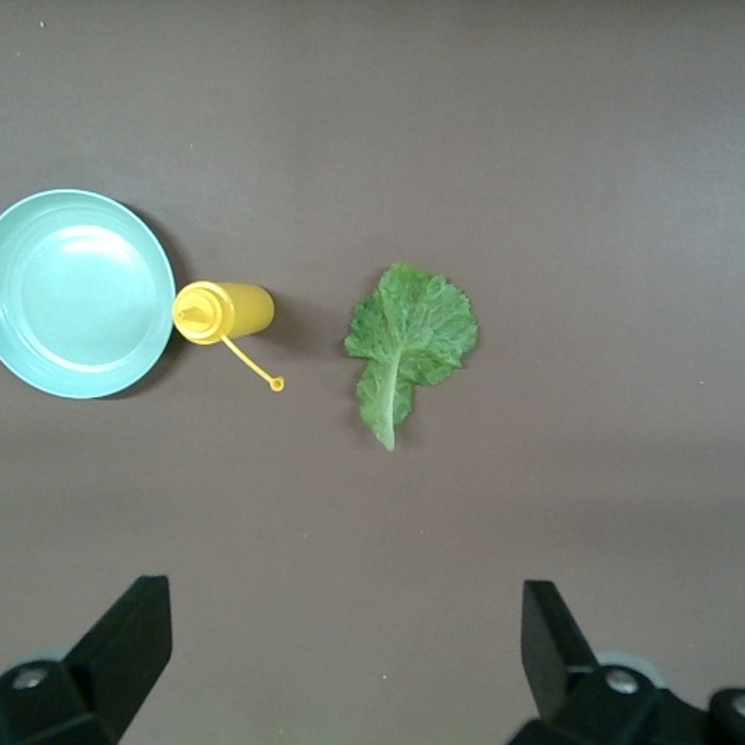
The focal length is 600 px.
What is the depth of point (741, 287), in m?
0.57
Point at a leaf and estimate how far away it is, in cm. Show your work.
Location: (413, 332)
Edges: (358, 398), (451, 284)
Size in pixels = √((451 − 358)² + (398 − 284)²) = 147 px
Real size ≈ 14.1 cm
Distance = focal length × real size / size in pixels = 600 × 14.1 / 147 = 57.6 cm
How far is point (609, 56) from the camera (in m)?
0.55
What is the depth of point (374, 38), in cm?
55.2
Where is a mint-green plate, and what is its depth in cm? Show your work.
Location: (72, 283)
Edges: (73, 190), (73, 398)
Size in pixels = 398 − 190 = 208 px
Real size ≈ 20.0 cm
Distance = focal length × real size / size in pixels = 600 × 20.0 / 208 = 57.7 cm
